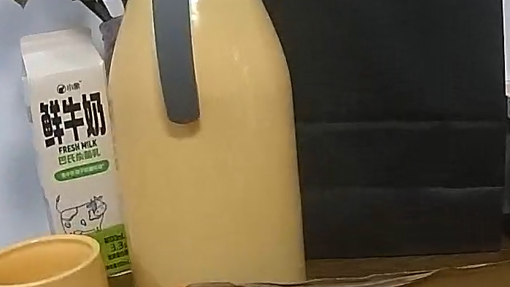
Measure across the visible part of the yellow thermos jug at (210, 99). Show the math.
Physical size ≈ 13.0 cm
Endpoints: (110, 112), (291, 90)
Size in the image = sqrt((291 - 110)^2 + (112 - 90)^2) = 182 px
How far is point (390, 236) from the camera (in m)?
0.504
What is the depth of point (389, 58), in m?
0.470
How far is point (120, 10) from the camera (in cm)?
49.0
